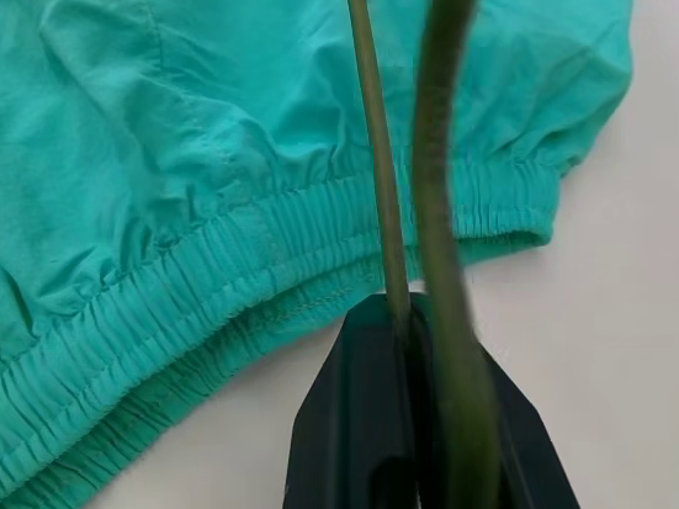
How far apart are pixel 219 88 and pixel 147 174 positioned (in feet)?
0.115

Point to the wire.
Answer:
(431, 190)

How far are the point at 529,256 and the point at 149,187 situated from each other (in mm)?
117

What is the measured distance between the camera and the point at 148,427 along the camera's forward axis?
0.379ft

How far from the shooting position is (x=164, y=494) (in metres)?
0.114

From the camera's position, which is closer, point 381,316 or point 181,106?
point 381,316

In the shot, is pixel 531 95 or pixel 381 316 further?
pixel 531 95

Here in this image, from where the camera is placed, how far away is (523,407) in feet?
0.221

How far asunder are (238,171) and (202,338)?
3.9 centimetres

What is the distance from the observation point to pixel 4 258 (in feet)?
0.351

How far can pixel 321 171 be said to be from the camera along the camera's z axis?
0.412 feet

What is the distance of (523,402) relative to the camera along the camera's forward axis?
0.223 feet

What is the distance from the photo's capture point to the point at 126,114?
0.110 m

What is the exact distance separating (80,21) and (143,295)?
0.067 metres

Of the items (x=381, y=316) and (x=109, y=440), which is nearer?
(x=381, y=316)

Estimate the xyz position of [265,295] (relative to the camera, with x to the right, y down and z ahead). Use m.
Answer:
(-0.017, 0.010, 0.112)

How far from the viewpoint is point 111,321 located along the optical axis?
105 millimetres

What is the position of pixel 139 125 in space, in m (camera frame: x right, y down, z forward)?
(-0.046, -0.030, 0.113)
